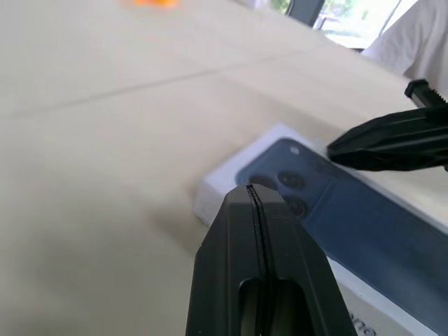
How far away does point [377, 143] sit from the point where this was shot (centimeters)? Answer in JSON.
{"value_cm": 16.3}
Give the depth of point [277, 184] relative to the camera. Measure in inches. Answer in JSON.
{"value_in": 5.8}
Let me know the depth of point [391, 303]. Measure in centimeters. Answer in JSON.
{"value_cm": 11.0}
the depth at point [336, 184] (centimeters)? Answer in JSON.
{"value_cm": 16.2}
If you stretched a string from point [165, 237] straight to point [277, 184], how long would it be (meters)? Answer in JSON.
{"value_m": 0.063}
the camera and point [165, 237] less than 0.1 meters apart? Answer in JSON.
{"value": false}
